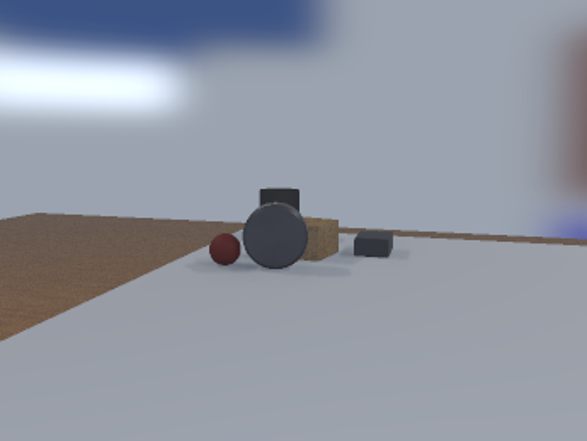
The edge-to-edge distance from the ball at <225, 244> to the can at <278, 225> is 0.7 cm.
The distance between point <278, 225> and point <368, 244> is 15.6 cm.
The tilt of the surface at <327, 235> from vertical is 0°.
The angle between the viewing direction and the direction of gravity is 81°.
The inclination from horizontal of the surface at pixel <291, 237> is 90°.
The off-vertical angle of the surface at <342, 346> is 90°.
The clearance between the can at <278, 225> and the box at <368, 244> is 8.9 cm.
